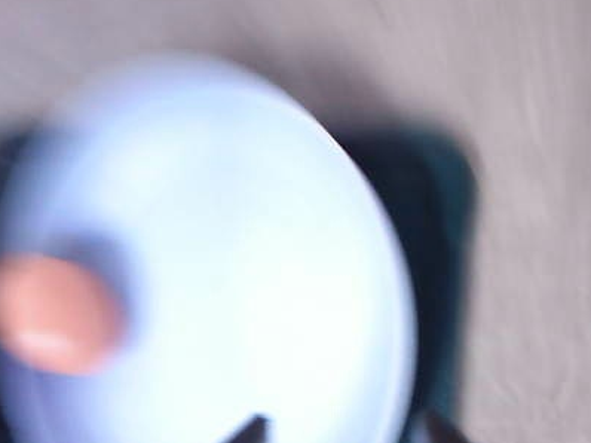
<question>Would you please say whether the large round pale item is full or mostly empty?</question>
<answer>Mostly empty</answer>
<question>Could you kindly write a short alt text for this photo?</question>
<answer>A blurry view of a small orange-brown rounded object on a large white round dish, with a dark teal item beneath it.</answer>
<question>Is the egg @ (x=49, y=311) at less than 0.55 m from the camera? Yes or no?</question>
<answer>yes</answer>
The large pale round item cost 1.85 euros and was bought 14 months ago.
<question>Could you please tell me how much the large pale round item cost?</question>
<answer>1.85 euros</answer>
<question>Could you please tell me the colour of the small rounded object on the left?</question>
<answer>Orange-brown</answer>
